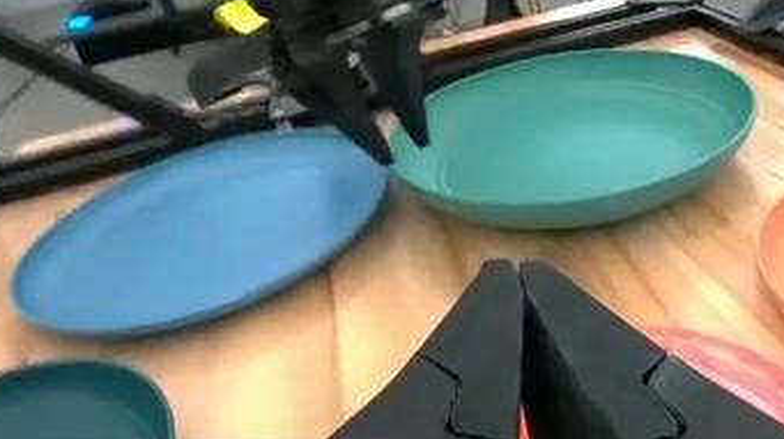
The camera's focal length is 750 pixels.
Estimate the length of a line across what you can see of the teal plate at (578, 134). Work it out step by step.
Actual size ~ 23.4 cm
Edges: (396, 165), (754, 114)
Size in pixels = sqrt((754 - 396)**2 + (165 - 114)**2) = 362 px
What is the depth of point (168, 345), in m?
0.419
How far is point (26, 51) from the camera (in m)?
0.633
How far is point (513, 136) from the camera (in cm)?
56.7
